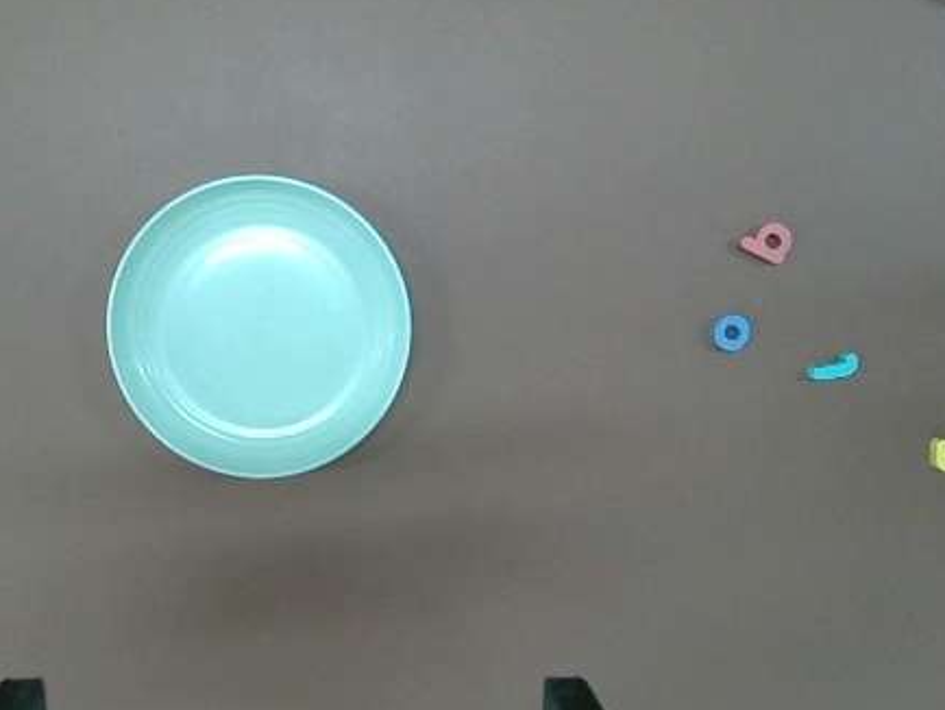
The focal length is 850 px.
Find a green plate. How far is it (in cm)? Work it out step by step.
Location: (260, 319)
Opposite edges: (107, 326), (410, 326)
Apparent size = 410 - 107 = 303 px
True size ≈ 19.6 cm
Distance from the camera = focal length * true size / apparent size = 850 * 19.6 / 303 = 55.0 cm
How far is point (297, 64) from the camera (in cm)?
55.2
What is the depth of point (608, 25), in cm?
55.4
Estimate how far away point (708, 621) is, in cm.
61.3
